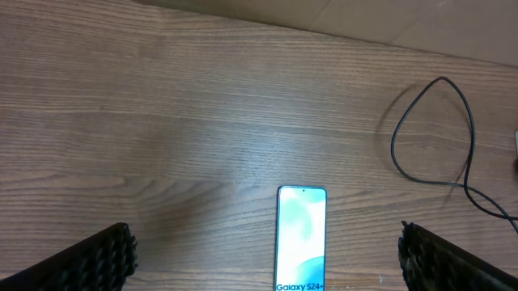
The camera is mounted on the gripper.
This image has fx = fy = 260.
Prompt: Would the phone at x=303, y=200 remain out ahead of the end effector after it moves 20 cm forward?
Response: Yep.

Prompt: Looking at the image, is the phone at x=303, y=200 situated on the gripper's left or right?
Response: The phone at x=303, y=200? right.

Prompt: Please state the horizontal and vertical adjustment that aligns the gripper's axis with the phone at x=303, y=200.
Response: Go 6.5 cm to the right and 17.4 cm down.

